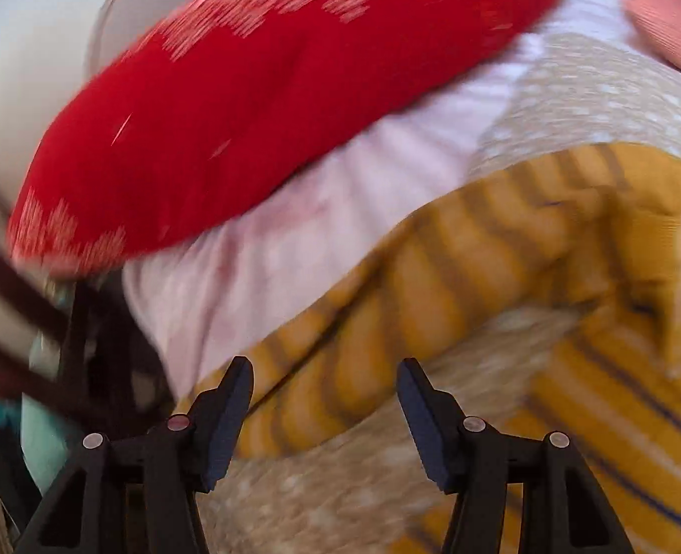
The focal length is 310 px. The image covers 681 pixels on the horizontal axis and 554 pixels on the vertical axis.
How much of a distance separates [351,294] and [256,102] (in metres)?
0.165

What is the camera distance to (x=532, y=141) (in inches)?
7.12

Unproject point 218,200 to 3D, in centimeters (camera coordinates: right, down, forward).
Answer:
(-11.4, -7.2, 26.6)

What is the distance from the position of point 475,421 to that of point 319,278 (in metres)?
0.150

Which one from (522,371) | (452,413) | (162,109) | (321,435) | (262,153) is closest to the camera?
(452,413)

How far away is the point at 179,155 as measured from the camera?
0.212m

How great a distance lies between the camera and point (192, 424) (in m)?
0.069

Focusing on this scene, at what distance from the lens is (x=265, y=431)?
0.154 metres

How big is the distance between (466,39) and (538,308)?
10.05 inches

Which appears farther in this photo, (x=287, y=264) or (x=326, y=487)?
(x=287, y=264)

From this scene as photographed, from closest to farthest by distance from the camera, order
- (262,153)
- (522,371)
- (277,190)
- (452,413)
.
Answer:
(452,413) → (522,371) → (262,153) → (277,190)

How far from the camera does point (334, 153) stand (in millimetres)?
275

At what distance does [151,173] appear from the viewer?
212mm

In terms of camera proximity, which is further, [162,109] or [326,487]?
[162,109]

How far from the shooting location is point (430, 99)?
0.264m

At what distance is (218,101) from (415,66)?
171 mm

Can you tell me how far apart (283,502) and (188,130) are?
26.0 centimetres

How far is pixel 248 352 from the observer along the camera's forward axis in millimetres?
187

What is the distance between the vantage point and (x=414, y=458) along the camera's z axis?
4.74 inches

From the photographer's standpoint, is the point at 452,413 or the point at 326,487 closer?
the point at 452,413

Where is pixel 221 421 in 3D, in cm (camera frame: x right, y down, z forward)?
(-3.4, 4.1, 7.6)

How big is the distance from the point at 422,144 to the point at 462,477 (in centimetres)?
23.4

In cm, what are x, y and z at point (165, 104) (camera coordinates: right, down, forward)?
(-13.0, -13.1, 17.7)
